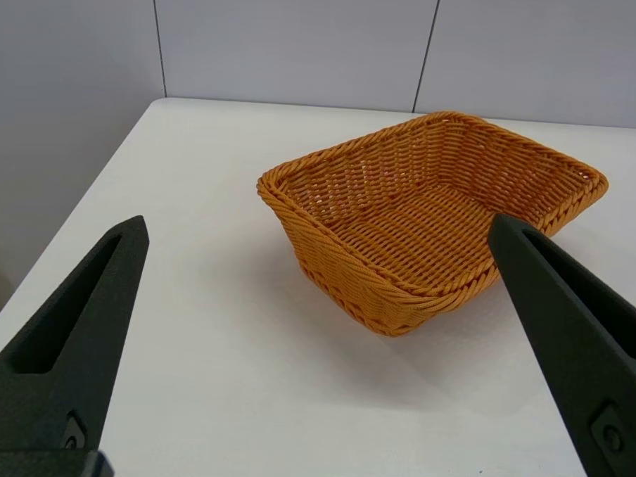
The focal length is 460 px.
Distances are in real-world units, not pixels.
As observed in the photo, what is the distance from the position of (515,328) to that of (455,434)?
12.6 cm

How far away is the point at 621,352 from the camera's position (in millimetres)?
79

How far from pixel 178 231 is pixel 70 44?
0.423 metres

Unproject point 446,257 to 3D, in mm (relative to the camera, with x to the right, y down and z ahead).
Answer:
(126, 19, 457)

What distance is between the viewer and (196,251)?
16.89 inches

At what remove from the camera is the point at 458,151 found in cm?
53.7

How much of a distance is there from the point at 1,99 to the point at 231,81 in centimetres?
38.6

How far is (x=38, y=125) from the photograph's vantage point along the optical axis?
0.743 m

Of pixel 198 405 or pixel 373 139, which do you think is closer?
pixel 198 405

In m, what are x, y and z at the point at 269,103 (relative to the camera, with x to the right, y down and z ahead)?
(-0.077, -0.210, 0.709)

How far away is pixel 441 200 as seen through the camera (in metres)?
0.535

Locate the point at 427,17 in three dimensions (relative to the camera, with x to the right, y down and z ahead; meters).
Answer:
(0.151, -0.309, 0.647)

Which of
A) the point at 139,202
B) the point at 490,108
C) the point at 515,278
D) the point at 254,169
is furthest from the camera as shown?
the point at 490,108

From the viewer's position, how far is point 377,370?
0.349m

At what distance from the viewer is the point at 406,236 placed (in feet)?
1.557

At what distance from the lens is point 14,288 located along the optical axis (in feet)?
3.302

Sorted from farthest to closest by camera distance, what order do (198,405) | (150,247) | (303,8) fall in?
1. (303,8)
2. (150,247)
3. (198,405)

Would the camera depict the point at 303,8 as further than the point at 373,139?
Yes

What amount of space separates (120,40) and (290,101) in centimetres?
26.7

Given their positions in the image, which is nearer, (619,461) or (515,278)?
(619,461)

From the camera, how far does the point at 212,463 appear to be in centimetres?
27.9

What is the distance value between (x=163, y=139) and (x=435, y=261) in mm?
382

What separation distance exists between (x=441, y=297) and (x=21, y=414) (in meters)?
0.265
